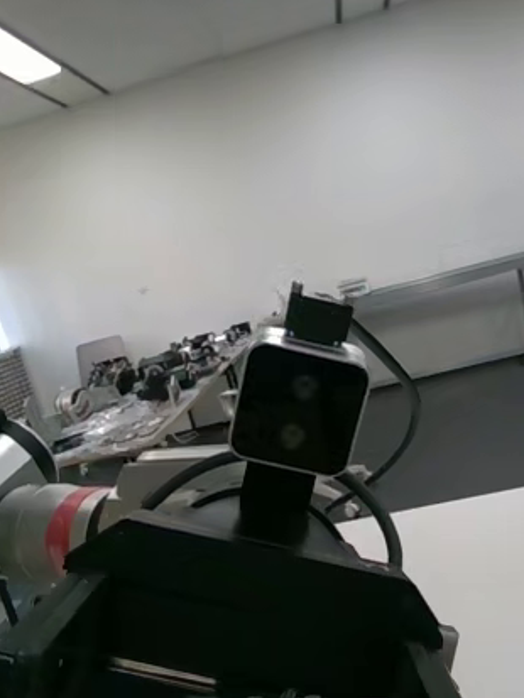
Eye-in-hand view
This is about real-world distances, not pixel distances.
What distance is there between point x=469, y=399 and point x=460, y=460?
1.20 metres
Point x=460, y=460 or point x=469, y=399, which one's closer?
point x=460, y=460
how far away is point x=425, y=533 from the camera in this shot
1.00 metres
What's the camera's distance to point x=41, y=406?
5.81 metres
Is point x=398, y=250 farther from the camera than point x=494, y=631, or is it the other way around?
point x=398, y=250
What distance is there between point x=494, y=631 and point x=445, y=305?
4.73 metres
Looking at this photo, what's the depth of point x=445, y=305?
5.24 metres
